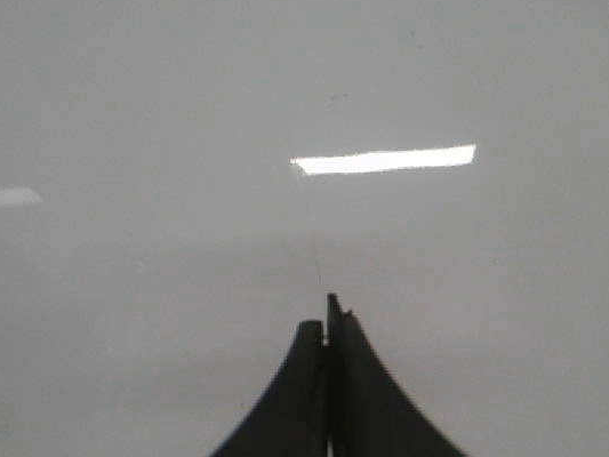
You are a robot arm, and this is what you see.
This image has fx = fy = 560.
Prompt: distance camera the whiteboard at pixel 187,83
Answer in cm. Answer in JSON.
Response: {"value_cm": 32.1}

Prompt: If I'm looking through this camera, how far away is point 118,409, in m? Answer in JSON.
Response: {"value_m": 0.335}

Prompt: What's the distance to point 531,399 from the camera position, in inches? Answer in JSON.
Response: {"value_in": 12.6}

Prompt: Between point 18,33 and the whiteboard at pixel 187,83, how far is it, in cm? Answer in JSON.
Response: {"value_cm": 10.4}

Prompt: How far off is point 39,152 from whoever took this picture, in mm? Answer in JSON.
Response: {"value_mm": 331}

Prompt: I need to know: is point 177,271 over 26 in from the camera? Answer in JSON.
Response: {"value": false}

